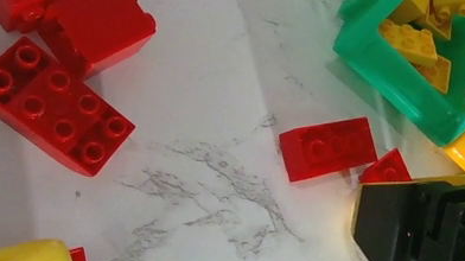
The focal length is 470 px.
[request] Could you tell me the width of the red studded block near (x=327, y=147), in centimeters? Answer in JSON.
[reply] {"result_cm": 3.0}
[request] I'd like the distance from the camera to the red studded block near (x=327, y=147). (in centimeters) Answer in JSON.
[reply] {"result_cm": 29.6}
